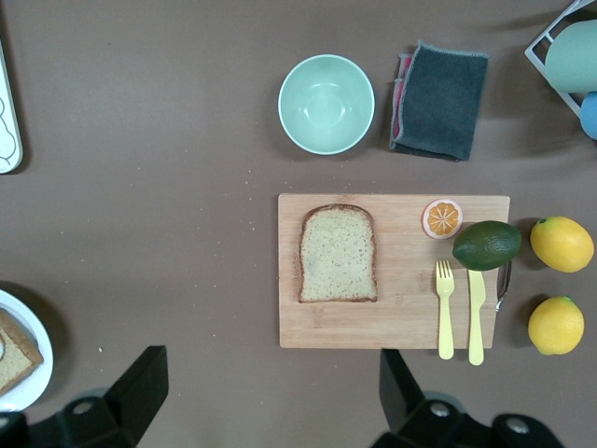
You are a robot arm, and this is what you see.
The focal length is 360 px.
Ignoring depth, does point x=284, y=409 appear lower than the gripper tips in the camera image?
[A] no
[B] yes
B
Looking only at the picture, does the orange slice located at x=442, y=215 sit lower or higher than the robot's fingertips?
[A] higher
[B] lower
A
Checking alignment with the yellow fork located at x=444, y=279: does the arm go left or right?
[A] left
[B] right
B
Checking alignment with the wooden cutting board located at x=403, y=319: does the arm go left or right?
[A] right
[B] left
A
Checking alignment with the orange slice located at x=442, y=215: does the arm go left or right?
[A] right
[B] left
A
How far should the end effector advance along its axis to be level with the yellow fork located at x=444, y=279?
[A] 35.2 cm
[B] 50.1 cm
A
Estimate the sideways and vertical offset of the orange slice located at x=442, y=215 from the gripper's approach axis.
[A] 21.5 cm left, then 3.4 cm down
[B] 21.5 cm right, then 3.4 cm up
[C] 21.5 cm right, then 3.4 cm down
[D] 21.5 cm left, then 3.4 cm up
B
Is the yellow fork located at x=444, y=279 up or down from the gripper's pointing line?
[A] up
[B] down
B
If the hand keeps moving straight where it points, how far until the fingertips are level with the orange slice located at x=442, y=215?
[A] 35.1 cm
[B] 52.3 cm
A
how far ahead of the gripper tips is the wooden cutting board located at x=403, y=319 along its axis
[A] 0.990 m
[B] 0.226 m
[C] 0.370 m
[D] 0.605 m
C
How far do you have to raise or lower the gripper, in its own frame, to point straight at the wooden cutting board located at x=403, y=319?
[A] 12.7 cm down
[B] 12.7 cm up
A
